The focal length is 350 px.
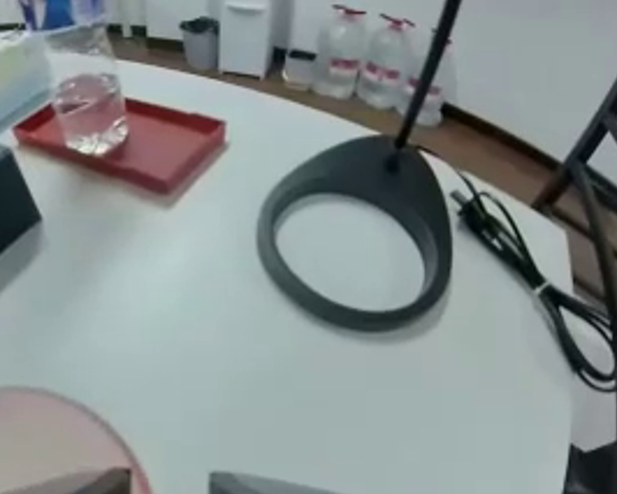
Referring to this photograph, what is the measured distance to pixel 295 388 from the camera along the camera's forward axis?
190 mm

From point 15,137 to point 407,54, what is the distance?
2.213 m

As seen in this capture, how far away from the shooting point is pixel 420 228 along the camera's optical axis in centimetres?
29.3

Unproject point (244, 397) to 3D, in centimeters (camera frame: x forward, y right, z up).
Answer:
(17.8, -3.1, -8.2)

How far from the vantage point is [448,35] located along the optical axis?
0.849 feet

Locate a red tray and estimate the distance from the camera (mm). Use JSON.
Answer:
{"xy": [154, 149], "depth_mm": 298}

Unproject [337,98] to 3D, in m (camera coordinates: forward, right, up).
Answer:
(2.237, 0.211, 0.918)

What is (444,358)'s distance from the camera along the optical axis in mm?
230

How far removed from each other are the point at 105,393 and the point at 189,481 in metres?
0.067

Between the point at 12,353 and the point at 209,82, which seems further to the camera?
the point at 209,82

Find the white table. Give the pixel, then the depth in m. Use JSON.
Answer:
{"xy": [202, 362], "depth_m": 0.184}

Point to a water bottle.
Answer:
[70, 45]

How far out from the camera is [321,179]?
29.9 cm

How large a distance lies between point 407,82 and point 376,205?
2.138 metres

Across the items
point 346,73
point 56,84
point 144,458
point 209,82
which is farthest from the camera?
point 346,73

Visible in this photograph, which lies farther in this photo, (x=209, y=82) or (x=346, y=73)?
(x=346, y=73)

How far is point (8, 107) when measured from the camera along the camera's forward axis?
0.300m

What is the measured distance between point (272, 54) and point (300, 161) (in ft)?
7.801

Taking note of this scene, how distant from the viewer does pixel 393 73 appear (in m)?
2.110

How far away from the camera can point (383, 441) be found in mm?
184
